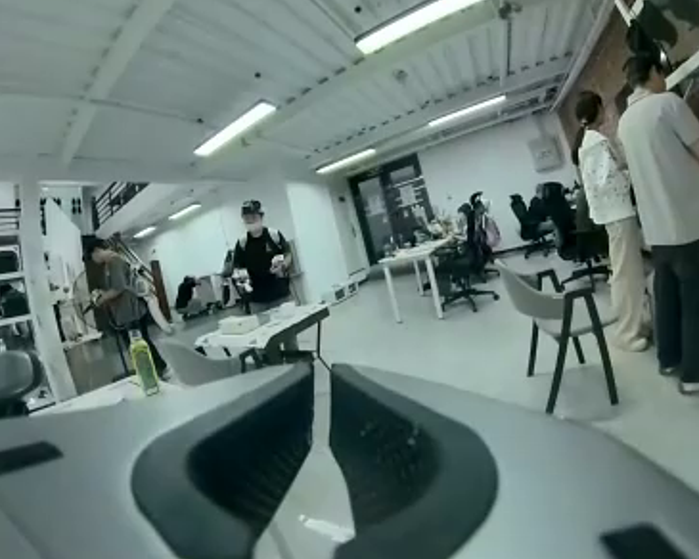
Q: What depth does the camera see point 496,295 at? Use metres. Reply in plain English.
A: Along the camera's viewing axis, point 496,295 is 3.4 meters out.
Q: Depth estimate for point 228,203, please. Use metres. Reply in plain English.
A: Seen from the camera, point 228,203 lies at a depth of 5.1 meters.
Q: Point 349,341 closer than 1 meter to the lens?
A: no
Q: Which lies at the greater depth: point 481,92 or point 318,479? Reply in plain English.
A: Of point 481,92 and point 318,479, the more remote from the camera is point 481,92.
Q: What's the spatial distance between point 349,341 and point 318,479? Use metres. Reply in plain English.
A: Between point 349,341 and point 318,479, the distance is 2.0 meters.
